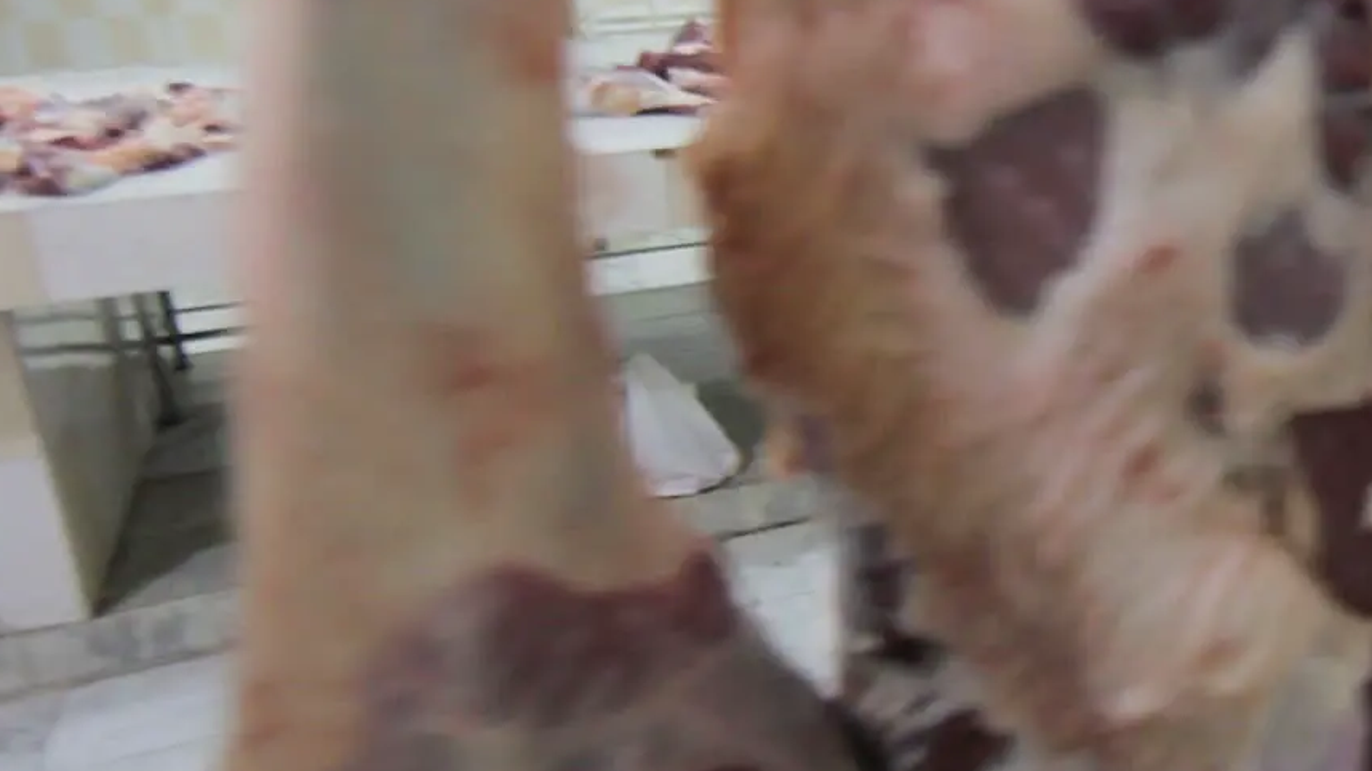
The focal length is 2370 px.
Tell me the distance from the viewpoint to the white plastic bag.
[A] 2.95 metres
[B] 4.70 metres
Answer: B
